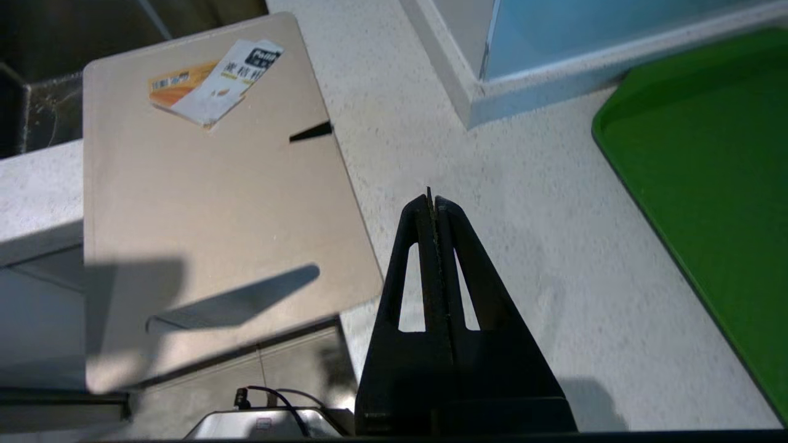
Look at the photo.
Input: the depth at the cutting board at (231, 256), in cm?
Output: 36.8 cm.
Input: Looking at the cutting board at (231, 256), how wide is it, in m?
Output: It's about 0.259 m across.
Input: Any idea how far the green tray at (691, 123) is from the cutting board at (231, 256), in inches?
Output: Close to 18.7 in.
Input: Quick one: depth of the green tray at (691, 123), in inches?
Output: About 15.8 in.
